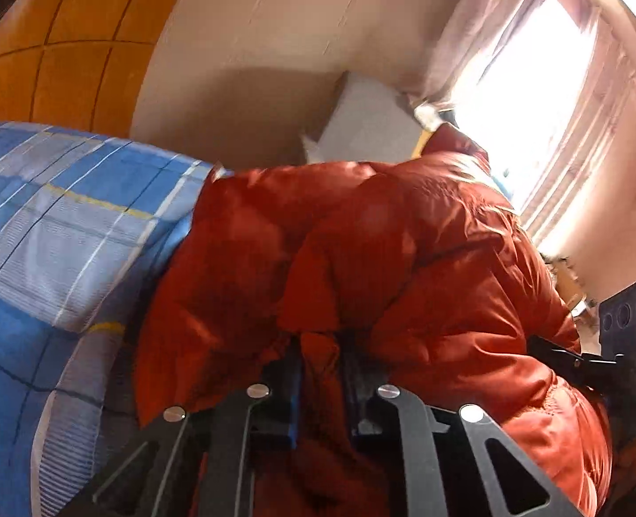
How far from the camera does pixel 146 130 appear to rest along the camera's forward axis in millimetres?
1158

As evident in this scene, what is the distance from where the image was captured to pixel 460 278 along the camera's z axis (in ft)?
0.337

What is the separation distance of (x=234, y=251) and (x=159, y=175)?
0.278 metres

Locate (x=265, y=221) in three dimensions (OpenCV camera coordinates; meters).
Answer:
(-0.025, -0.018, 0.128)

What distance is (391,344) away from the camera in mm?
101

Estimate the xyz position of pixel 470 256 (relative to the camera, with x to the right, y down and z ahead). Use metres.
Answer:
(0.067, -0.002, 0.107)

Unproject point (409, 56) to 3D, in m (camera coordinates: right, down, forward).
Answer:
(0.451, -1.019, 1.032)

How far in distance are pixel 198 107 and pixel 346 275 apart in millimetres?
1428

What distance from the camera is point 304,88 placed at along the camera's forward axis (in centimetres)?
113.4

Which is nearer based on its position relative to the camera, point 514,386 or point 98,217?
point 514,386

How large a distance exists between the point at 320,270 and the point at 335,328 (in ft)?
0.078

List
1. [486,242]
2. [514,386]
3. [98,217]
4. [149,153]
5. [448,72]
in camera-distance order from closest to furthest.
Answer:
1. [514,386]
2. [486,242]
3. [98,217]
4. [149,153]
5. [448,72]

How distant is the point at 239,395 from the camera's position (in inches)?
2.77

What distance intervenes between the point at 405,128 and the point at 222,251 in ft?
3.620

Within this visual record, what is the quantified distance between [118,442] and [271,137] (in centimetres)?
135.2

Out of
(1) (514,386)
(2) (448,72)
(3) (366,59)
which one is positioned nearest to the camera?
(1) (514,386)

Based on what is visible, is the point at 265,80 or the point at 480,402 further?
the point at 265,80

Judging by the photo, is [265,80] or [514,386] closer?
[514,386]

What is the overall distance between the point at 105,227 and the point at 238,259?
193mm

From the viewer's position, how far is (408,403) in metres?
0.067

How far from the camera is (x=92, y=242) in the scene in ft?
0.607

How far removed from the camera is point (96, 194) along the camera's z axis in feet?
0.747

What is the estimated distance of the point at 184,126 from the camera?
3.870 feet
